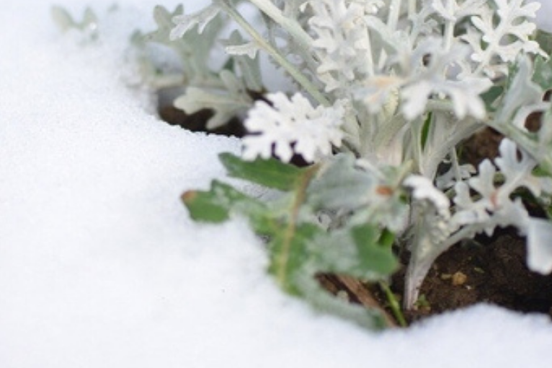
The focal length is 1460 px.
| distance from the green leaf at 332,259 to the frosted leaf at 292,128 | 64 millimeters |
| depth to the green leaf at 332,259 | 614 millimeters |
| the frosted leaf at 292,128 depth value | 645 millimeters |
